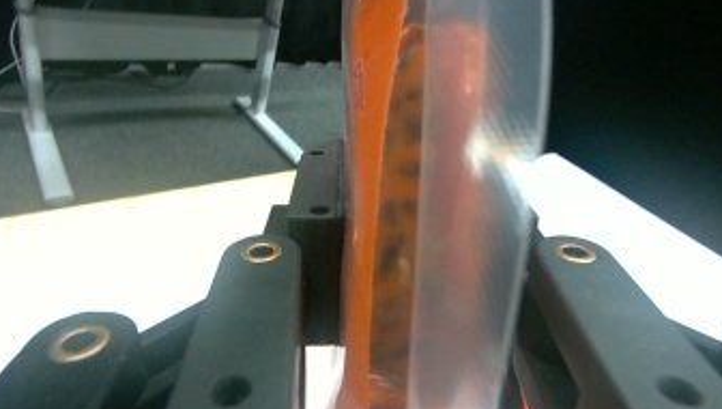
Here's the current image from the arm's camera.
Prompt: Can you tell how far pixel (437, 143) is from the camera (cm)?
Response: It's roughly 6.7 cm from the lens.

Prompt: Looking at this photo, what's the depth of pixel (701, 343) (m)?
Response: That's 0.068 m.

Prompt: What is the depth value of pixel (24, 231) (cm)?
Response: 30.2 cm.

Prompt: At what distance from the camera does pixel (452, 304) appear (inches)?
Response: Depth: 2.8 in.

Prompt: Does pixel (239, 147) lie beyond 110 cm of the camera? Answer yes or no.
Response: yes

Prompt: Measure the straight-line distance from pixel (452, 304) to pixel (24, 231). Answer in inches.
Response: Roughly 12.9 in in a straight line.

